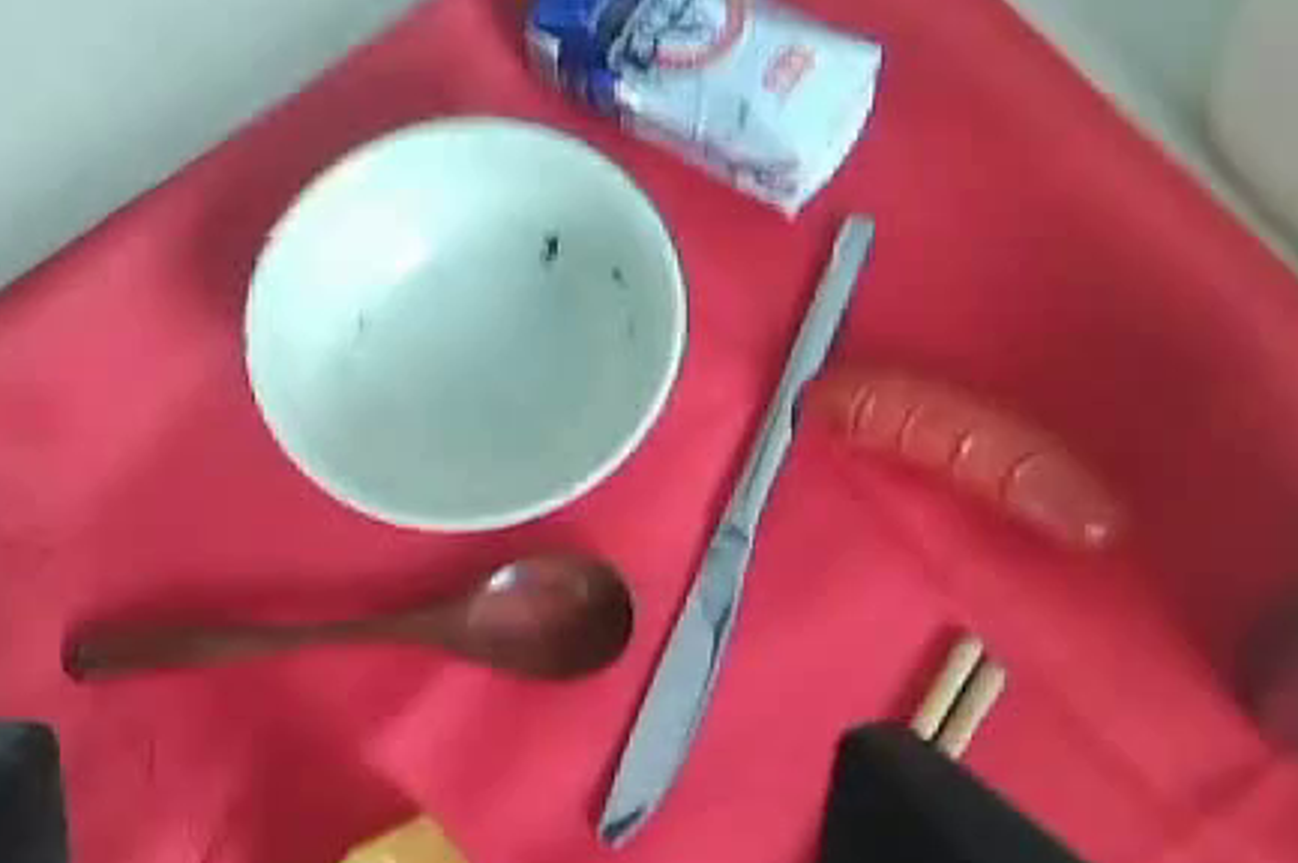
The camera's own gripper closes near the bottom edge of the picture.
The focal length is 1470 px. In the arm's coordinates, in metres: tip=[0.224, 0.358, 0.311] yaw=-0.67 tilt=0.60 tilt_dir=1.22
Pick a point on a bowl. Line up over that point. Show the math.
Bowl: at (466, 325)
Where the gripper would land: (642, 766)
Offset right in the picture ≈ -0.056 m
Offset up in the picture ≈ 0.138 m
Picture right, in the arm's axes = (cos(yaw), sin(yaw)) = (cos(-0.67), sin(-0.67)) = (0.784, -0.621)
Picture up, in the arm's axes = (-sin(yaw), cos(yaw)) = (0.621, 0.784)
Move = offset right × picture right + offset up × picture up = -0.056 × (0.784, -0.621) + 0.138 × (0.621, 0.784) = (0.042, 0.143) m
Target = tip + move = (0.224, 0.358) + (0.042, 0.143) = (0.266, 0.501) m
Length of the move = √(0.042² + 0.143²) = 0.149 m
Lined up before the move (within 0.02 m)? 0.149 ≥ 0.02, so no
